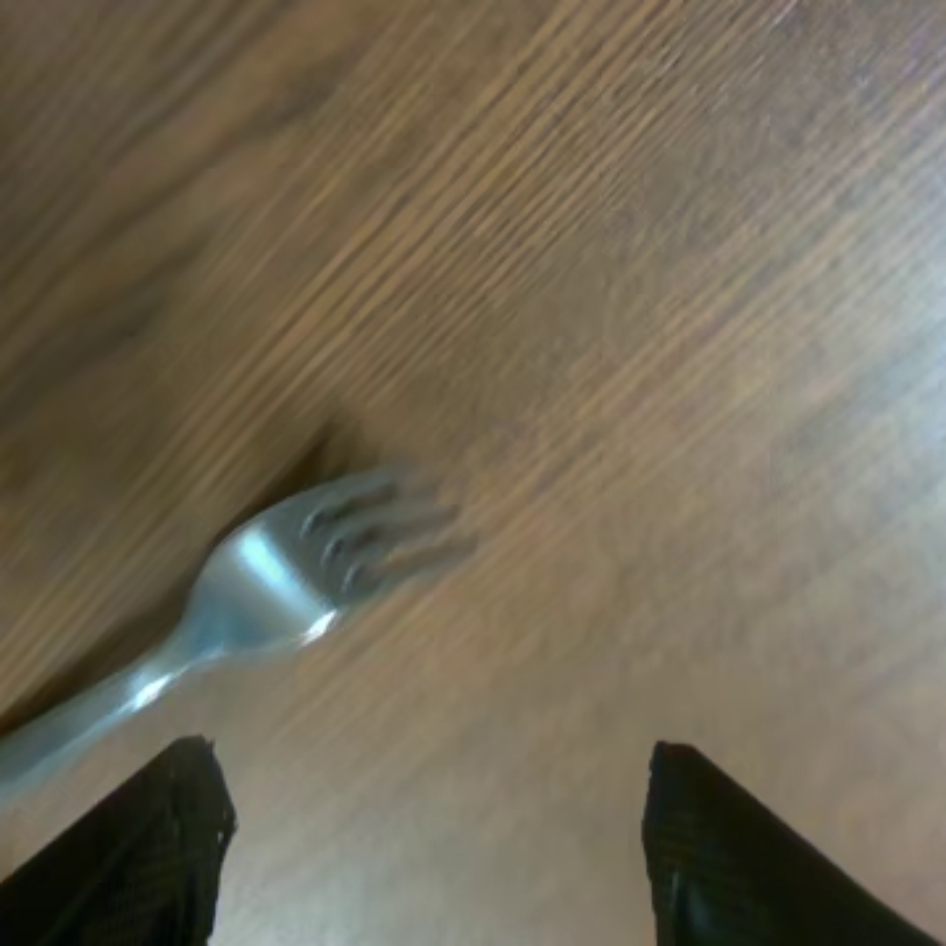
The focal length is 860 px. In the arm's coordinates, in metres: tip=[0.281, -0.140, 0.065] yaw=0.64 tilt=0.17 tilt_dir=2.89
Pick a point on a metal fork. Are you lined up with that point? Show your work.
Metal fork: at (342, 540)
Spot straight below the gripper: (469, 535)
Error right in the picture: about -0.024 m
Error up in the picture: about -0.001 m
Picture right, in the arm's axes = (cos(yaw), sin(yaw)) = (cos(0.64), sin(0.64)) = (0.802, 0.597)
Picture up, in the arm's axes = (-sin(yaw), cos(yaw)) = (-0.597, 0.802)
Move = error right * picture right + error up * picture up = -0.024 * (0.802, 0.597) + (-0.001) * (-0.597, 0.802) = (-0.019, -0.015) m
Target = tip + move = (0.281, -0.140) + (-0.019, -0.015) = (0.262, -0.155) m
Length of the move = sqrt((-0.019)^2 + (-0.015)^2) = 0.024 m
Lined up (within 0.02 m)? 0.024 >= 0.02, so no
